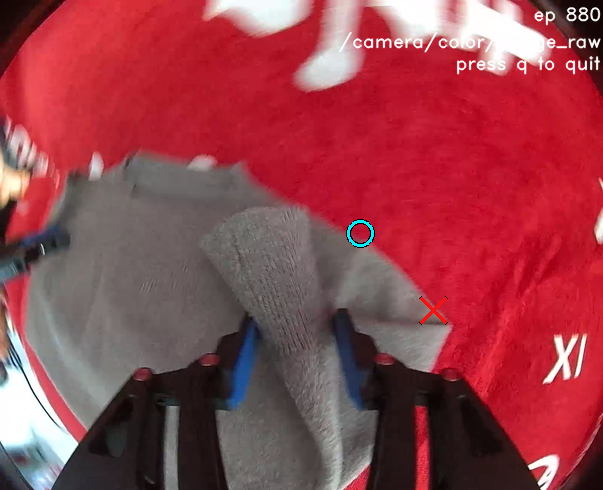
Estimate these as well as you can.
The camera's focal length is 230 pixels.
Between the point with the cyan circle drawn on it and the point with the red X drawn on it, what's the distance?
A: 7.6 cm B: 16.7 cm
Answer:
A: 7.6 cm
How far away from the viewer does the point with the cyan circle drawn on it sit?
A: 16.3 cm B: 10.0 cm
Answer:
A: 16.3 cm
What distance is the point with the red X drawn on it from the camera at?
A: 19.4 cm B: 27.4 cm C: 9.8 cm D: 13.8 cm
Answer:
D: 13.8 cm
